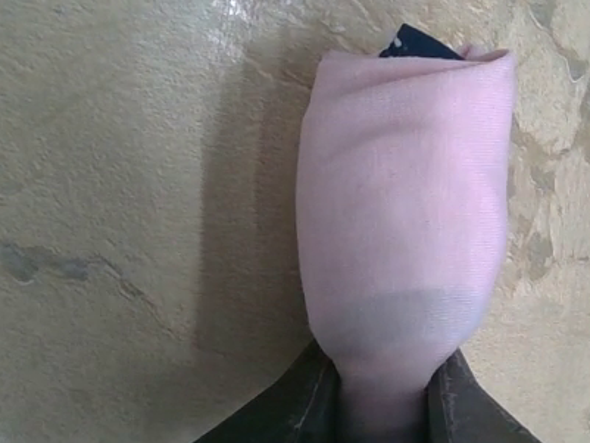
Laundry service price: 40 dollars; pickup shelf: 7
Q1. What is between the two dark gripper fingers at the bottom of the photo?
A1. A folded pink cloth item

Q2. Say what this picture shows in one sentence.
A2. A close-up shows dark gripper fingers around a folded pink piece of fabric against a mottled beige surface.

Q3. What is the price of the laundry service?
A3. The laundry service costs 40 dollars.

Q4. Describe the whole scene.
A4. A folded pink fabric item with a greyish band, possibly a sock, is between two dark gripper fingers at the bottom of the view. A small dark corner pokes out at its top. Behind it is a beige, stone-like surface with uneven patches and a few grey marks.

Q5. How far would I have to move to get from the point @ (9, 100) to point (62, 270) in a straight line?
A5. 3.0 cm

